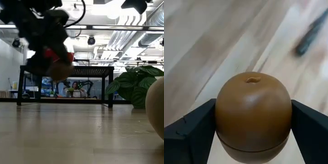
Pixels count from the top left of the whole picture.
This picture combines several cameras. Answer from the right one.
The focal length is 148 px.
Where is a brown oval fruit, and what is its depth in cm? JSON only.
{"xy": [253, 115], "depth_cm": 7.9}
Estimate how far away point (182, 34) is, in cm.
18.2
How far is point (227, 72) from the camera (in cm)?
20.5
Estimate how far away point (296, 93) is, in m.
0.266
